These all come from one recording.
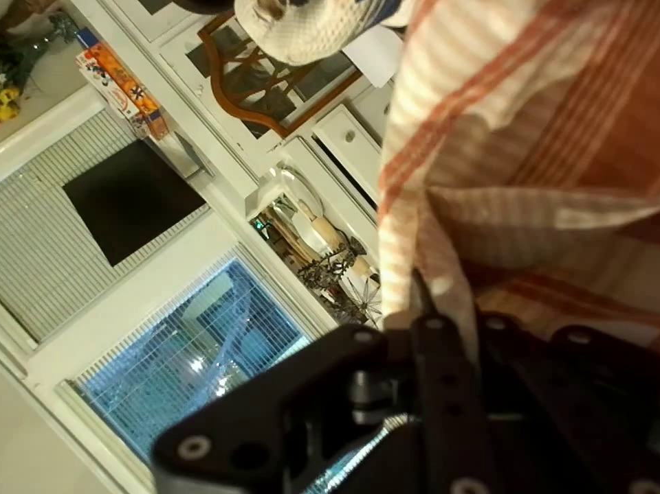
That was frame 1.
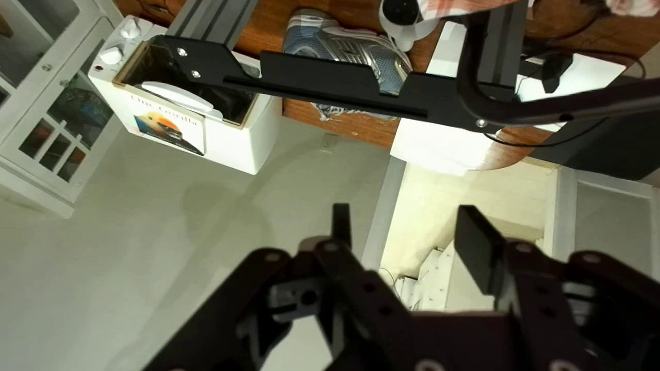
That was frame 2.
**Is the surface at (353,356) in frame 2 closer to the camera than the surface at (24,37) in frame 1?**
Yes.

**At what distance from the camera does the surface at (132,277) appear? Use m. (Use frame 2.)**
1.89 metres.

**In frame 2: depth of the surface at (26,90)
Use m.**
1.62 metres.

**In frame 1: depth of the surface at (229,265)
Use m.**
1.85 metres.

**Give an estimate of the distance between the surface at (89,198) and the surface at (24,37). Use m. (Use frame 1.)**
0.60 metres.

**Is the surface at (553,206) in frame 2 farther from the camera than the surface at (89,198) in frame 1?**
Yes.

